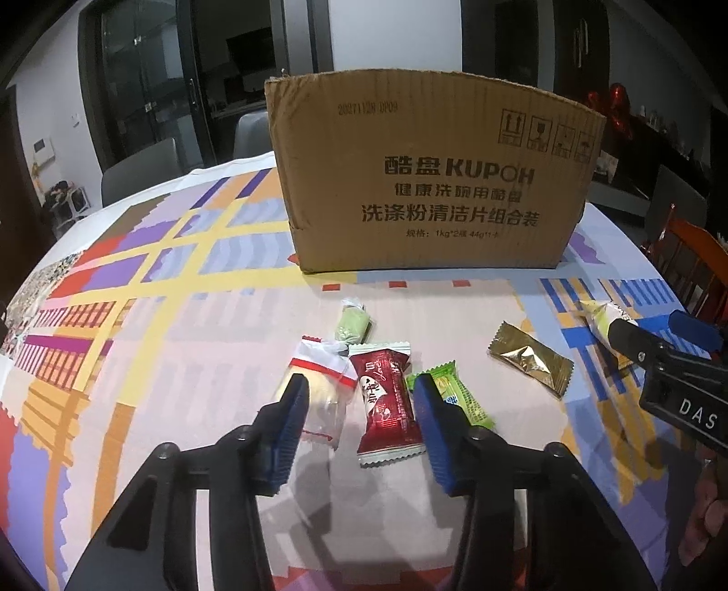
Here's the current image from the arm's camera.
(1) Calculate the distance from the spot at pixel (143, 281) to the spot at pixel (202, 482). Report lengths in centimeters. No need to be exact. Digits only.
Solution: 28
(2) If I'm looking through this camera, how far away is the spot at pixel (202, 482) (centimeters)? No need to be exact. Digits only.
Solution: 6
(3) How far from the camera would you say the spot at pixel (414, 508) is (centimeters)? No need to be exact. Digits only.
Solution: 10
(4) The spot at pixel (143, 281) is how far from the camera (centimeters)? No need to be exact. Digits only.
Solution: 24
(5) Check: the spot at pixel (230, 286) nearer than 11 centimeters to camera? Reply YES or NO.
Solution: NO.
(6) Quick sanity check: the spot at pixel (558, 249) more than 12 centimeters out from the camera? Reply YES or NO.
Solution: YES.
